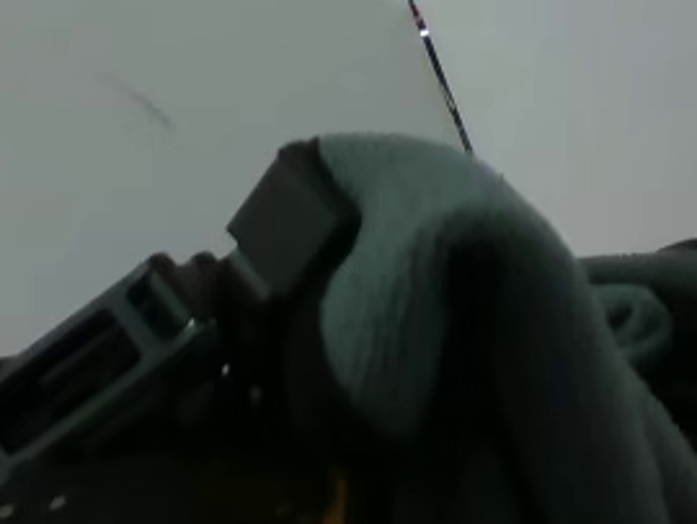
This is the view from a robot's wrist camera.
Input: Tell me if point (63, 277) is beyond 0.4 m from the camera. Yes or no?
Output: yes
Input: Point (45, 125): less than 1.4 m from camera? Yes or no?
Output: yes
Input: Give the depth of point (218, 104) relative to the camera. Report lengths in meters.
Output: 0.862
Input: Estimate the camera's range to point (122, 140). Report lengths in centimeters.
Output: 83.9
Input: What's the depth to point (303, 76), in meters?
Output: 0.883
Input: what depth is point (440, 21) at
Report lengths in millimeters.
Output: 883
